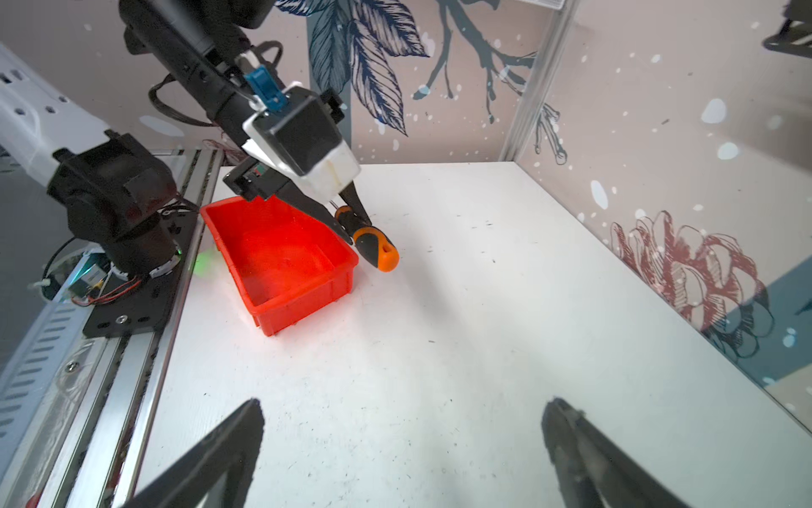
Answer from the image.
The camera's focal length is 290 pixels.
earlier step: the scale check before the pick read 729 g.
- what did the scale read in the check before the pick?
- it read 729 g.
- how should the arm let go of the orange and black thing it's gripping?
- lower it close to the surface it's going onto before opening the fingers, so it doesn't drop and roll away.
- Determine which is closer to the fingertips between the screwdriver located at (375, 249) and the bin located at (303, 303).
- the screwdriver
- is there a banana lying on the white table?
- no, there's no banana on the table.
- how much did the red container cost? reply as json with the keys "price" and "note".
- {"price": null, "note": "can't tell the price from a photo"}
